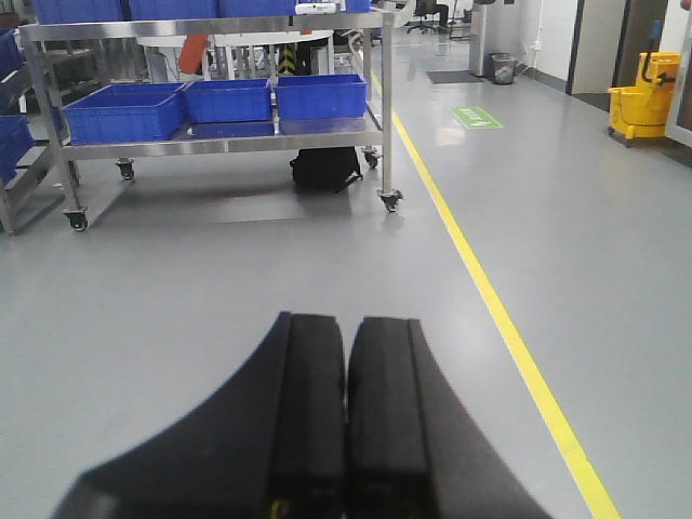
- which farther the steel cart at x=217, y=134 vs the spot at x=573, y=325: steel cart at x=217, y=134
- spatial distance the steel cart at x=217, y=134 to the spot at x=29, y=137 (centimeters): 115.2
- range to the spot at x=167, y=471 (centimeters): 6.9
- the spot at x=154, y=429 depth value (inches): 52.1
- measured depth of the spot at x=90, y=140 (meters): 2.350
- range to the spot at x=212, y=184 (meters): 2.908
